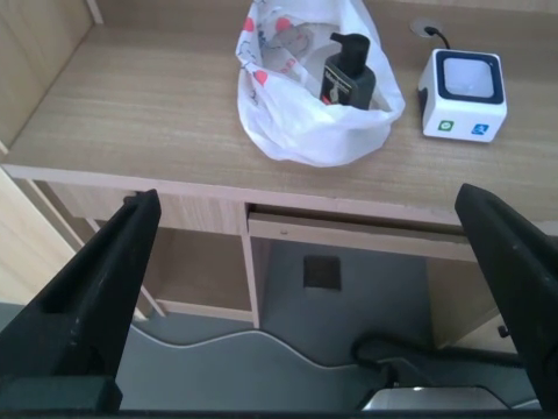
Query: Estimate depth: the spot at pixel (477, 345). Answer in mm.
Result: About 985 mm from the camera.
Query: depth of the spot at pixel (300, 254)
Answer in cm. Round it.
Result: The camera is 123 cm from the spot at pixel (300, 254).
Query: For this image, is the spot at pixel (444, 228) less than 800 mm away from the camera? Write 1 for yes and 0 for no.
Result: 1
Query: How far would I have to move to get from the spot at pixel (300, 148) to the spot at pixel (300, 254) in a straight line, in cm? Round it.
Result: 80 cm or so.
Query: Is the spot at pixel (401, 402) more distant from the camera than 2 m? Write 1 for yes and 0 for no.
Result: 0
